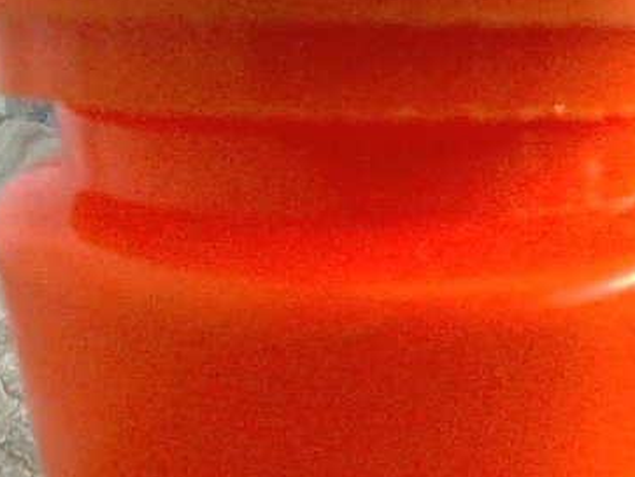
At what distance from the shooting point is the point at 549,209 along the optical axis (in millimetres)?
48

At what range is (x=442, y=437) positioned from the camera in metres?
0.045

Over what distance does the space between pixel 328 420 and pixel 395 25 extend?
0.026 m

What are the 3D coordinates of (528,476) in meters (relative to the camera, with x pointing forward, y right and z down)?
(0.046, 0.015, 0.017)

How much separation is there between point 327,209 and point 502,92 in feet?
0.046

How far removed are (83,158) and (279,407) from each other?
0.081ft

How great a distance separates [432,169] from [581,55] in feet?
0.040

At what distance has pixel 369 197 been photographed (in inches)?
1.85

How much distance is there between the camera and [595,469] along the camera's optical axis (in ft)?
0.154

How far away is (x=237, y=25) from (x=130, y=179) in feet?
0.049

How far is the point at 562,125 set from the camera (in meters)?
0.046

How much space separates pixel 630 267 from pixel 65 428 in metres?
0.043

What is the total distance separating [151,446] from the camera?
0.050 m

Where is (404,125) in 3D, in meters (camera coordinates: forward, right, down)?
(0.045, 0.006, -0.007)

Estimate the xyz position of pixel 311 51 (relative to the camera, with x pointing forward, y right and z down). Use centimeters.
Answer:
(4.4, 0.0, -1.2)

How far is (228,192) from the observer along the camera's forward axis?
49 mm

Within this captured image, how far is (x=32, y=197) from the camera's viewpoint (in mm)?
55

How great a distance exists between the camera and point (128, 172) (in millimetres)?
52
